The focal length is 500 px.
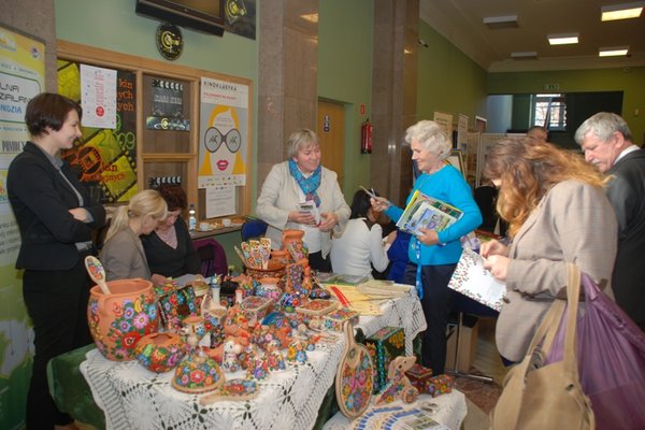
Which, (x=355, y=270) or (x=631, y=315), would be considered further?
(x=355, y=270)

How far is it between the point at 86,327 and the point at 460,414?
1882mm

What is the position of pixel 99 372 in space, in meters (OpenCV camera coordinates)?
(-0.71, 0.50, 1.60)

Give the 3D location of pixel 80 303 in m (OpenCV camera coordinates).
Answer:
(-1.18, 0.43, 2.44)

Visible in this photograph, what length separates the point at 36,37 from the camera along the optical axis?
2.44 meters

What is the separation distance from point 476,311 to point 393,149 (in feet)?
11.6

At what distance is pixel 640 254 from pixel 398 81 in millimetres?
4424

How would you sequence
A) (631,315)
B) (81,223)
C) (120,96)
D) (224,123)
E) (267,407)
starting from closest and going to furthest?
1. (267,407)
2. (81,223)
3. (631,315)
4. (120,96)
5. (224,123)

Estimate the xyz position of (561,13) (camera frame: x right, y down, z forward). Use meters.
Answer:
(3.76, -3.17, 7.85)

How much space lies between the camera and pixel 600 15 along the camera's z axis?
25.9 ft

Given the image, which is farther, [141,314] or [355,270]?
[355,270]

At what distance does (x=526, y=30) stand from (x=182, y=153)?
7.63 m

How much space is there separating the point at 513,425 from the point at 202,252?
7.54 feet

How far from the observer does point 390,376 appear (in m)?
2.12

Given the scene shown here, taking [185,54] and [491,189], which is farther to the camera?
[491,189]

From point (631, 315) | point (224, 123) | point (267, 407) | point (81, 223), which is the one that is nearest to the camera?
point (267, 407)

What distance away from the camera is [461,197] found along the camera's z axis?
2715 millimetres

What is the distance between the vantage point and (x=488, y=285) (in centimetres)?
211

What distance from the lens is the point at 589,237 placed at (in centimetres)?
152

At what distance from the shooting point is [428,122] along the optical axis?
2.88 m

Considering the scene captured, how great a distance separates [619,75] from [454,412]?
11563 millimetres

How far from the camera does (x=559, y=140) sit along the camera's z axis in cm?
1430

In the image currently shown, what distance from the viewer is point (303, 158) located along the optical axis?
10.1ft
